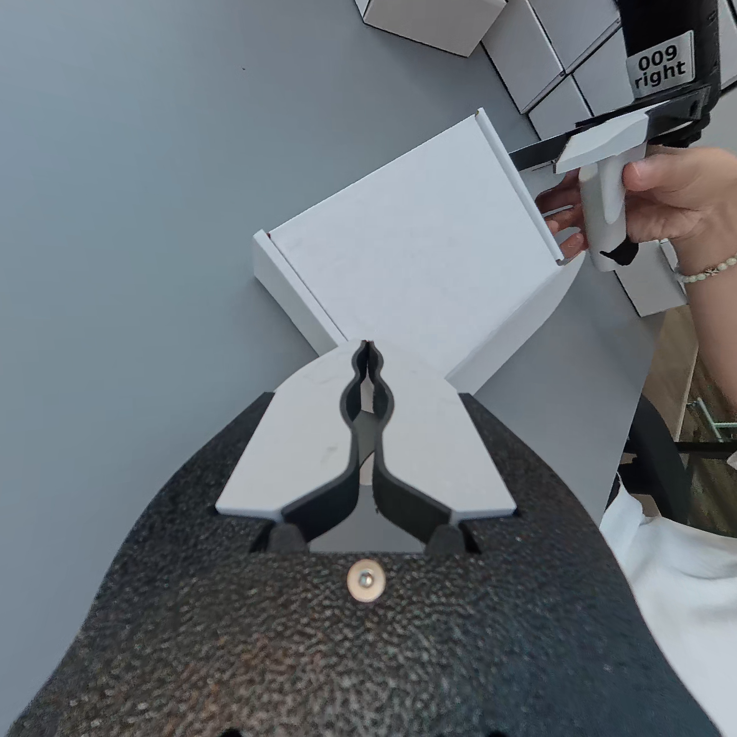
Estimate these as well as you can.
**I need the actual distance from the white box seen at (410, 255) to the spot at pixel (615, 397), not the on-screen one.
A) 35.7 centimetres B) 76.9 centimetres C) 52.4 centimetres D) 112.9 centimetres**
A

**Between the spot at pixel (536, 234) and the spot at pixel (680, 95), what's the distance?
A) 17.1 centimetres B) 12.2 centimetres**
B

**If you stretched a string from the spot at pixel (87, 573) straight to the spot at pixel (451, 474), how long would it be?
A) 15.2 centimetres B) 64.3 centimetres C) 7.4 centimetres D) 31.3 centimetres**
A

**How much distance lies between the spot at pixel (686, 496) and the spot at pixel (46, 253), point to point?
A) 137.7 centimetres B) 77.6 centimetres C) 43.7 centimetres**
B

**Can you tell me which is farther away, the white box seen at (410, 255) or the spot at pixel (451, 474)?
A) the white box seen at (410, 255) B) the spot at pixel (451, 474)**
A

